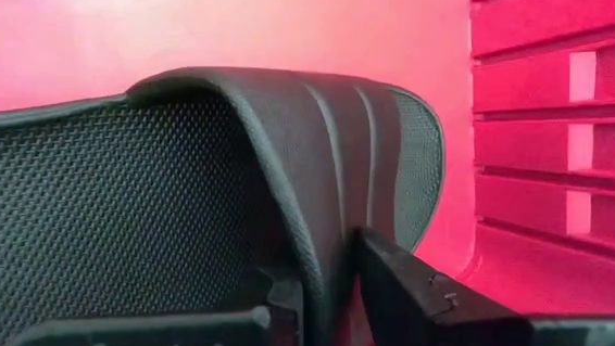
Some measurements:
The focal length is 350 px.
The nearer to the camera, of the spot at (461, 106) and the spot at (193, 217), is the spot at (193, 217).
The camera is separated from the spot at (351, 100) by 12.6 cm.
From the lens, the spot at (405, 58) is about 19.2 cm away.
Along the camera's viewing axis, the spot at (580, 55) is 16.0 cm out.
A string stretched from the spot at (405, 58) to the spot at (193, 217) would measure 14.0 cm.
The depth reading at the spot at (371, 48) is 18.0 cm.
